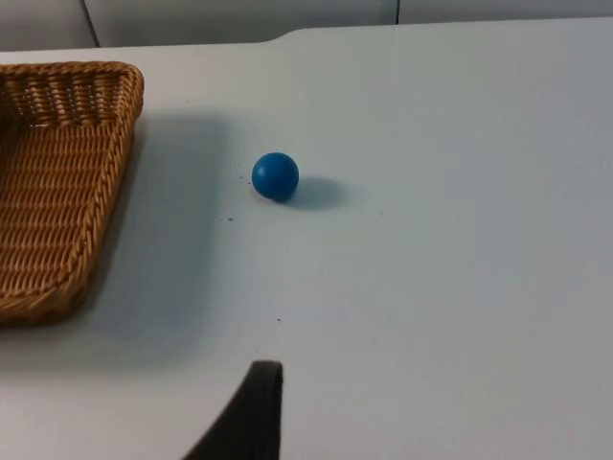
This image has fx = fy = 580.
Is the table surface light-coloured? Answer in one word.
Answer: Yes
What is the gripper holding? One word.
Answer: Nothing
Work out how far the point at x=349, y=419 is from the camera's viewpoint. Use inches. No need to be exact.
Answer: 15 inches.
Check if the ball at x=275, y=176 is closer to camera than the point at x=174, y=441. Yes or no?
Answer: No.
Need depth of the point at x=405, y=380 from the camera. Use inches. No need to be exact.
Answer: 16 inches.
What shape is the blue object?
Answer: Round, like a ball
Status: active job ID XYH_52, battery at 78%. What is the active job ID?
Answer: XYH_52
